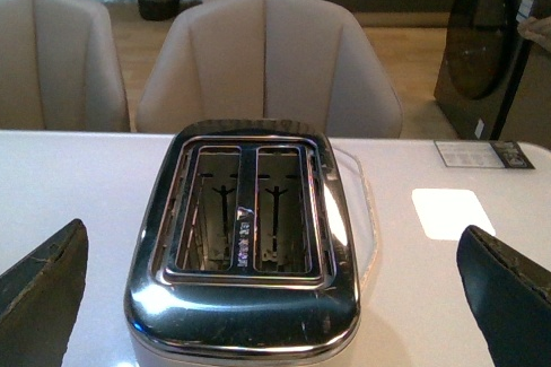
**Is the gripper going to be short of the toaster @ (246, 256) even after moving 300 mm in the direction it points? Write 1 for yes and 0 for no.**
0

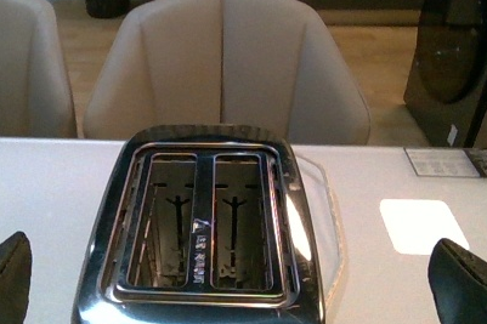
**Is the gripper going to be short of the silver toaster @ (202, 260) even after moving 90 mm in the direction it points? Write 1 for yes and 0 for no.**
1

